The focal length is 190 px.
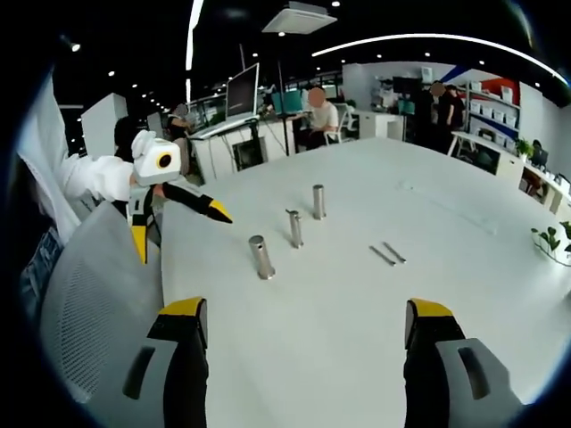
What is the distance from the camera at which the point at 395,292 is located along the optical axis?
0.678 feet

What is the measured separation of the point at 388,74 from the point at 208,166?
5.17 meters

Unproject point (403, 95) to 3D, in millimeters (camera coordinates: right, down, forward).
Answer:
(2203, -2515, 2826)

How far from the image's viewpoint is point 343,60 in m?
3.93

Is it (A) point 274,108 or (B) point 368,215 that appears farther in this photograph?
(A) point 274,108

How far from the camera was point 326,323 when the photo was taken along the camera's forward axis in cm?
18.9

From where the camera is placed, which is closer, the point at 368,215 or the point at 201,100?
the point at 368,215

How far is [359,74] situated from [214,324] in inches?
238.09

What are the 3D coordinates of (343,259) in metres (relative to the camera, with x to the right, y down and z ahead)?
(0.068, 0.061, 0.267)

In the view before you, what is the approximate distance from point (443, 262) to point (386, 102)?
4759 mm

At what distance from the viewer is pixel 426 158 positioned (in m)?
0.66

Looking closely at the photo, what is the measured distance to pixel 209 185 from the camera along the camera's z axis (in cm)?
58.0

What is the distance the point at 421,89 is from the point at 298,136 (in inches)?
117.54

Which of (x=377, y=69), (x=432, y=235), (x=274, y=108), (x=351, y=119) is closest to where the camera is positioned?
(x=432, y=235)

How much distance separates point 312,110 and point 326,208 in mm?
1845

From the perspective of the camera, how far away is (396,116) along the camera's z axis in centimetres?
299.3

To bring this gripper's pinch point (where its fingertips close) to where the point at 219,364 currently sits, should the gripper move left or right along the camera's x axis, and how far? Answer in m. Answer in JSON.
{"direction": "left", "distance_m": 0.088}

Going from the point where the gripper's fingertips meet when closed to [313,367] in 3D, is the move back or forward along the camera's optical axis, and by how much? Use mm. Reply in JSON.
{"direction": "forward", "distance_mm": 21}

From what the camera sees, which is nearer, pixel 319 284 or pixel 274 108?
pixel 319 284

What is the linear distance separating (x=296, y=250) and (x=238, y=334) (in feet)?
0.51

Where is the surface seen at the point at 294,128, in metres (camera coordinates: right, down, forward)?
(-0.018, -1.191, 2.330)

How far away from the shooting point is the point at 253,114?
664mm

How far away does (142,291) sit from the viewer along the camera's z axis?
0.22 meters

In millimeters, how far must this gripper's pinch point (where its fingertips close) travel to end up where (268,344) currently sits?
95

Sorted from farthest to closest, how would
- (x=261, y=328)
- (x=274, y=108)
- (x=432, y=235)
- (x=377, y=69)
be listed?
1. (x=377, y=69)
2. (x=274, y=108)
3. (x=432, y=235)
4. (x=261, y=328)

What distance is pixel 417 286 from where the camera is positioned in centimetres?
20.6

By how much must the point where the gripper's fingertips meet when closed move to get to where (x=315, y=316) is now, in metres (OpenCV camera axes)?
(0.018, 0.052, 0.073)
